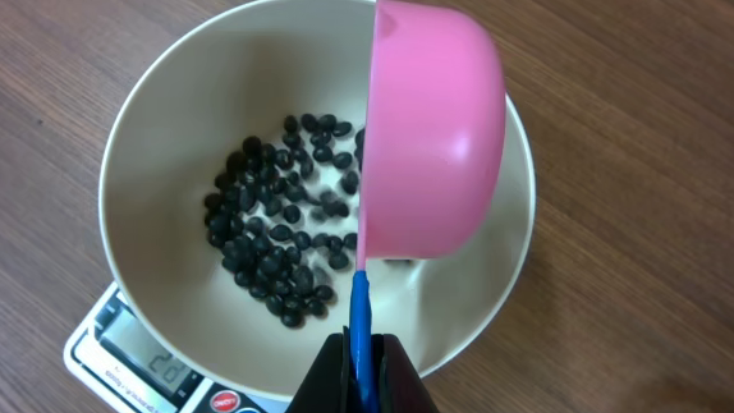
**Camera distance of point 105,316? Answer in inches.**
Somewhere near 8.7 in.

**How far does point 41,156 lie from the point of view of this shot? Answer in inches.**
It's 10.4 in away.

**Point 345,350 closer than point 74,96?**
Yes.

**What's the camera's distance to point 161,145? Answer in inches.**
Approximately 7.1 in.

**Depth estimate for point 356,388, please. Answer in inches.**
It's about 3.0 in away.

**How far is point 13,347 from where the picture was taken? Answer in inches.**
I'd say 9.2 in.

